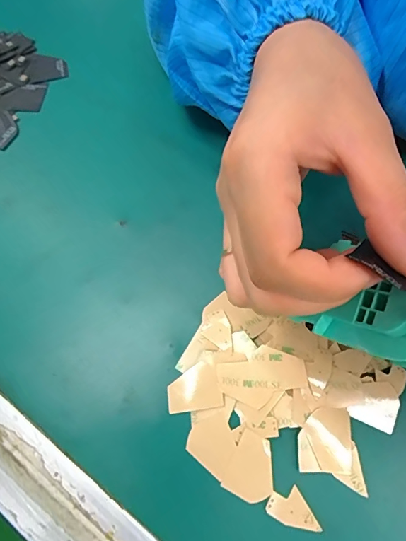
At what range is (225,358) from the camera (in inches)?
8.77

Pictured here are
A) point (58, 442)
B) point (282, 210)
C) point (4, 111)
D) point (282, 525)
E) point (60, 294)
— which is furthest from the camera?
point (4, 111)

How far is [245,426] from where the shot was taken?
0.213 metres

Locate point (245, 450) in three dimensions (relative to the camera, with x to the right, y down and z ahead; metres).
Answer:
(0.022, 0.092, 0.209)

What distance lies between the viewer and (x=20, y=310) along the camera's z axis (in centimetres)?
25.2

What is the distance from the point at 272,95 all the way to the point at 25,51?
0.906 ft

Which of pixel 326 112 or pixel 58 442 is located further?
pixel 58 442

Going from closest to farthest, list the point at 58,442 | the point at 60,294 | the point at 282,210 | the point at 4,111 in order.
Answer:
the point at 282,210, the point at 58,442, the point at 60,294, the point at 4,111

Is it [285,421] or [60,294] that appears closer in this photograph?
[285,421]

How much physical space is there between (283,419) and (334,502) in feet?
0.145

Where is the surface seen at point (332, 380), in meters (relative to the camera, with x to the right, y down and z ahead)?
(0.070, 0.059, 0.215)

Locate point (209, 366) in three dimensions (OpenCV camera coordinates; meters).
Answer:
(0.004, 0.052, 0.222)

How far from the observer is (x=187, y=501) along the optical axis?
0.208 meters

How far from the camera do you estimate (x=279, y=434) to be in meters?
0.208

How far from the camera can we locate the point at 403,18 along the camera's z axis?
19.6 centimetres

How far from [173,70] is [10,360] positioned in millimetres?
196

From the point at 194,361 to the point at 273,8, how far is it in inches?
7.02

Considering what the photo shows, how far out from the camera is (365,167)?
0.431 ft

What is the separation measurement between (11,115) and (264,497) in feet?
0.984

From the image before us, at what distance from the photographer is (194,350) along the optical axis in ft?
0.749

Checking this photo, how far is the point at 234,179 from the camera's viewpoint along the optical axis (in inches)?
5.18

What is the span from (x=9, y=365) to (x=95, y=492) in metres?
0.086
